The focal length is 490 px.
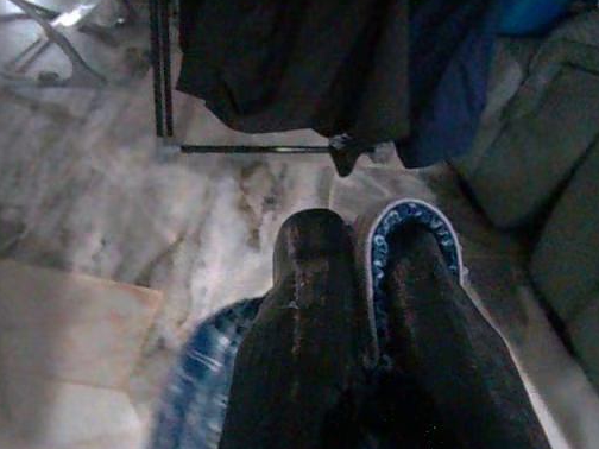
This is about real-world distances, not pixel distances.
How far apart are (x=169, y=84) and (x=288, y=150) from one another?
0.30 m

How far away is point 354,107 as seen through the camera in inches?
22.32

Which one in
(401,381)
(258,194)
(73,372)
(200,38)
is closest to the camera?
(401,381)

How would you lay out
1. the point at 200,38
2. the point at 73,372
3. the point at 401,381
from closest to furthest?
the point at 401,381, the point at 200,38, the point at 73,372

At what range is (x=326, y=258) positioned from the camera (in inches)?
2.80

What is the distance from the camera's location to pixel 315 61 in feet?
1.78

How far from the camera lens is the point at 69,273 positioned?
87.0cm

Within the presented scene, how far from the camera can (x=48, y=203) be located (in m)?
0.95

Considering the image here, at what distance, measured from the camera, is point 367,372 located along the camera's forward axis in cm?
6.3

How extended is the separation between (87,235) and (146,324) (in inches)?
8.65

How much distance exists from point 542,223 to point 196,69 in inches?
29.27

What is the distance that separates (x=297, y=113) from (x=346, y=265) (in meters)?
0.54

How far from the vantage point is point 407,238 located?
7.5cm

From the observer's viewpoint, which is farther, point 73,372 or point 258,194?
point 258,194

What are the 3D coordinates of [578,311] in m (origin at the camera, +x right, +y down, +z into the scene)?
(0.504, 0.158, 0.850)

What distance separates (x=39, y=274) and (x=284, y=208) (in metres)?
0.48

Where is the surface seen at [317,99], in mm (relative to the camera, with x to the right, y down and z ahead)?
(22, -150, 573)

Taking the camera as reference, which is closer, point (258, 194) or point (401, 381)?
point (401, 381)

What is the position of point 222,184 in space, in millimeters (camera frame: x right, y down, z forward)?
(-168, -88, 1071)

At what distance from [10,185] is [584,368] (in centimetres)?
113.5

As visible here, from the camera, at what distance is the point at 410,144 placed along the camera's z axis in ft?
2.01

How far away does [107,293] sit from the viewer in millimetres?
859

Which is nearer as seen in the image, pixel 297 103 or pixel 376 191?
pixel 297 103
